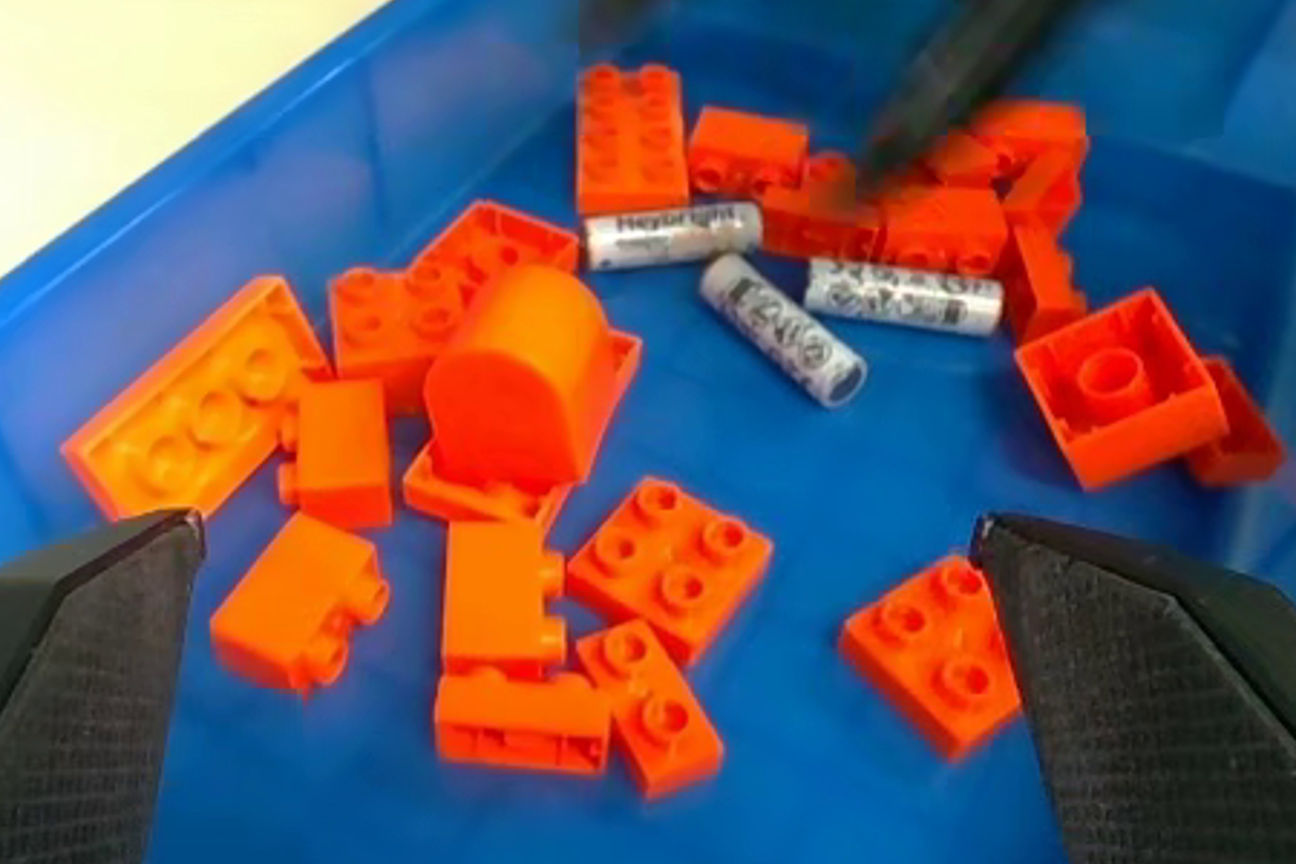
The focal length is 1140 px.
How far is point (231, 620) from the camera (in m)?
0.209
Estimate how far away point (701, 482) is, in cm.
24.6
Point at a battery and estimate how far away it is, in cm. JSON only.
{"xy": [732, 286], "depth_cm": 27.3}
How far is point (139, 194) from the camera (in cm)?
22.1
